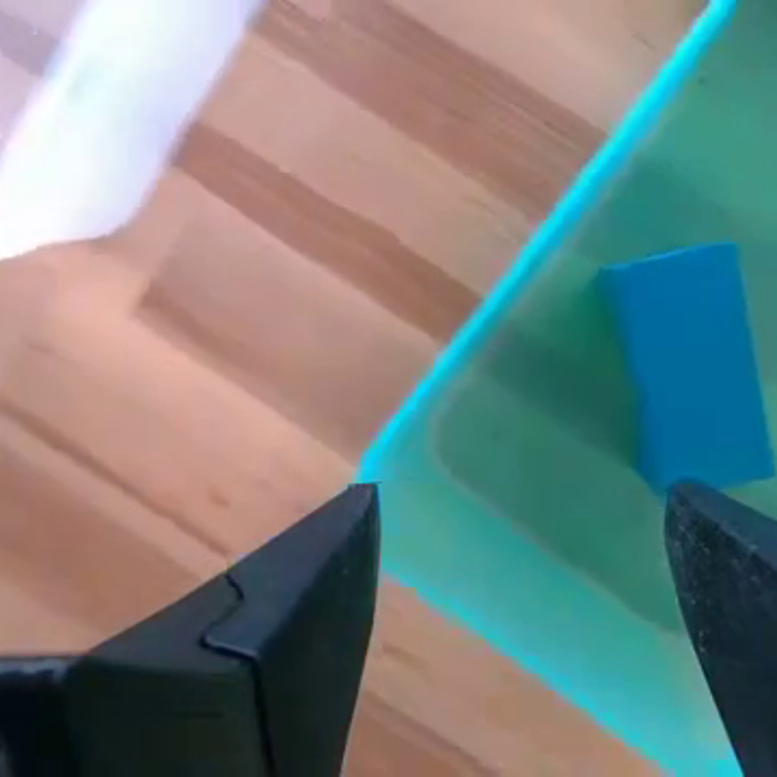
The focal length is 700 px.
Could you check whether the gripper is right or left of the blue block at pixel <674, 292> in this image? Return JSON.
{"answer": "left"}

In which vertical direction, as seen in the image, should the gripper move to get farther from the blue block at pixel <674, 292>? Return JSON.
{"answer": "down"}

